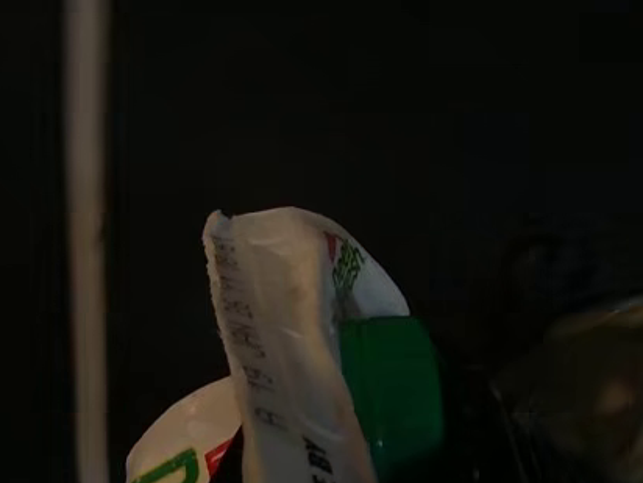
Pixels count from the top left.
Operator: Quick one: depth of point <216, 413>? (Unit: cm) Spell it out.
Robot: eleven centimetres
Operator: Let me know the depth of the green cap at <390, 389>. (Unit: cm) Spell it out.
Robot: seven centimetres
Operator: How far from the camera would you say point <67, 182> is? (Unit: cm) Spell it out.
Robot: fifty-eight centimetres
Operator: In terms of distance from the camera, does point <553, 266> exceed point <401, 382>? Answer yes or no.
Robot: yes
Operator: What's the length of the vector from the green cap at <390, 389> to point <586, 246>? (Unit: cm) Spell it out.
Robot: fifty-five centimetres
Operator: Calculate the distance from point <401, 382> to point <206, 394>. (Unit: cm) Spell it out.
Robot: five centimetres
